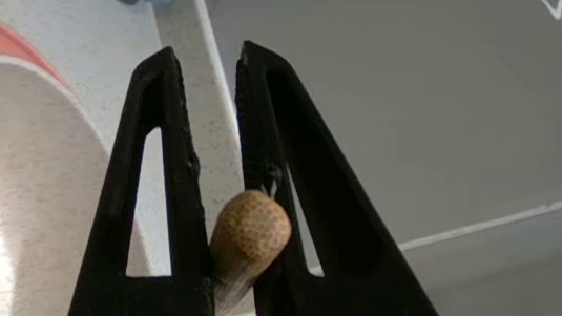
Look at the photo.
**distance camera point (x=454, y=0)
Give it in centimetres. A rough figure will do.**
54 cm

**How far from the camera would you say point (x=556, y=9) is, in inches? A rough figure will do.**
20 in

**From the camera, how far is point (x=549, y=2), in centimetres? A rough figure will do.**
52 cm

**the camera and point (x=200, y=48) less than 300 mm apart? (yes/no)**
no

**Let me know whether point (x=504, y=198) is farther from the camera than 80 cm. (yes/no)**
no

